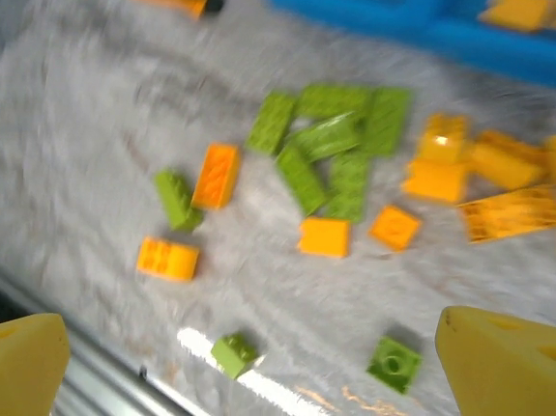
| finger-to-green brick seen at (395, 363) gap | 245 millimetres |
| Image up/down needed from the tool axis for the orange-and-black utility knife seen at (200, 0) | Up |
| lateral correction for the orange-and-black utility knife seen at (200, 0) | 56 millimetres to the left |
| sideways alignment to the blue bin seen at (424, 0) | 134 millimetres to the right |
| Image-frame vertical shift to point the fingers at the blue bin seen at (424, 0) | Up |
